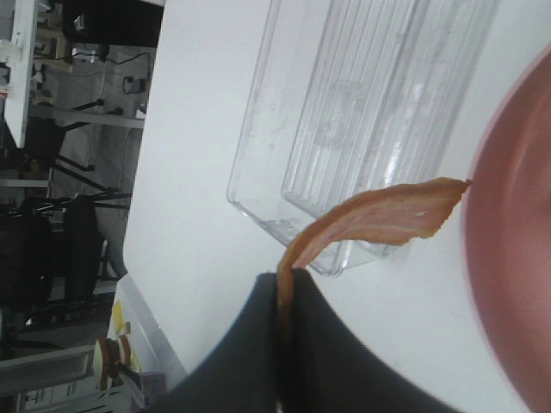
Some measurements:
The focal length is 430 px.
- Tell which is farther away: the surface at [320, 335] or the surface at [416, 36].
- the surface at [416, 36]
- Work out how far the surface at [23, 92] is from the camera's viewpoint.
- That's 2.333 m.
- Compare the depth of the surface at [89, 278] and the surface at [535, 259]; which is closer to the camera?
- The surface at [535, 259] is closer to the camera.
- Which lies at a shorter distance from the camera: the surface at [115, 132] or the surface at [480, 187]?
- The surface at [480, 187] is the nearer one.
